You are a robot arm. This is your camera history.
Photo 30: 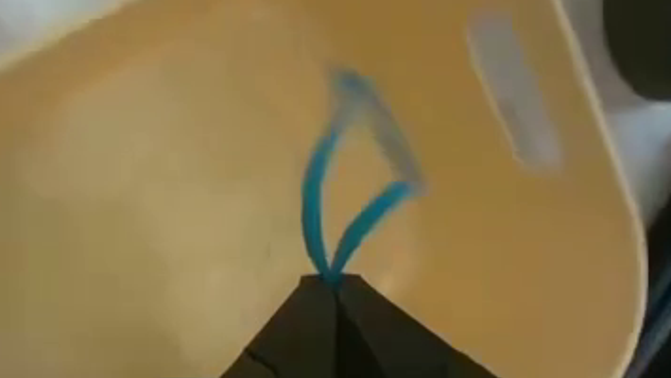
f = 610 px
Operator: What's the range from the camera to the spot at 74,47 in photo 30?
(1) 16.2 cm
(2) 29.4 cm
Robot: (1)
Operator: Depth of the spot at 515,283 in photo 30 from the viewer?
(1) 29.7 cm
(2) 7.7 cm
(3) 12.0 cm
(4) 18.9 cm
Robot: (4)
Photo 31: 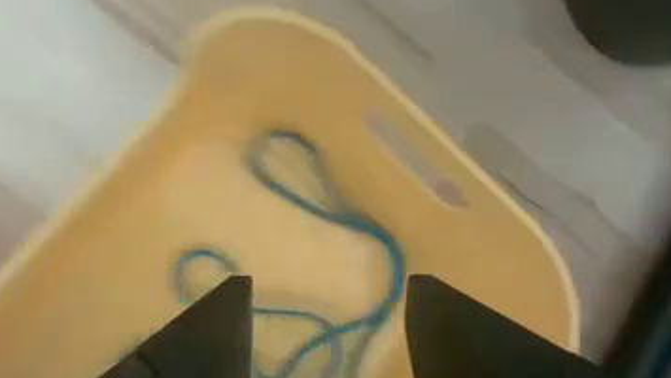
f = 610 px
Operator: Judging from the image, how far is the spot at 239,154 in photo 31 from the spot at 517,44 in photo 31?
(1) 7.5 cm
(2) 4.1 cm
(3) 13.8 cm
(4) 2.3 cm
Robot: (3)
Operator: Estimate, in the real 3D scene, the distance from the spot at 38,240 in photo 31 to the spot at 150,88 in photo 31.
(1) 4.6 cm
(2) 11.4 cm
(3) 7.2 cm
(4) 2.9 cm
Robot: (3)
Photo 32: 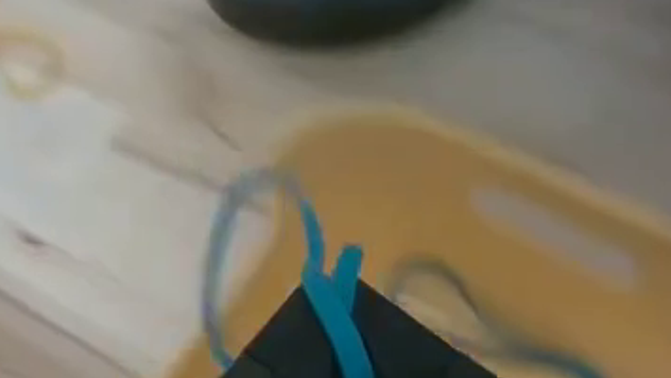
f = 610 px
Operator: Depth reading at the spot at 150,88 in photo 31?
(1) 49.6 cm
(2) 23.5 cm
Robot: (2)
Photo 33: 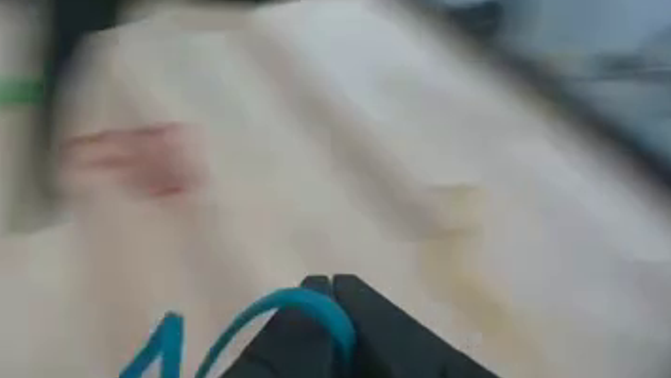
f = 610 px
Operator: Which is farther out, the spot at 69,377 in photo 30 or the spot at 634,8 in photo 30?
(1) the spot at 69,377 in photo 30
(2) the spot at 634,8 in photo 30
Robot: (2)
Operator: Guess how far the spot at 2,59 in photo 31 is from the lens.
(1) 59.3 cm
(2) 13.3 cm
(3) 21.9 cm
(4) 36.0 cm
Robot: (3)
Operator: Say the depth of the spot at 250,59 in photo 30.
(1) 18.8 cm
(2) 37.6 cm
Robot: (1)
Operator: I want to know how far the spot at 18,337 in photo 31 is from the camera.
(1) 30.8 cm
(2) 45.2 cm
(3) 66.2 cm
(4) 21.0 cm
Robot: (4)
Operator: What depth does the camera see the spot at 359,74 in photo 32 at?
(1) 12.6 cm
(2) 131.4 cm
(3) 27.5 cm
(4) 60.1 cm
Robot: (3)
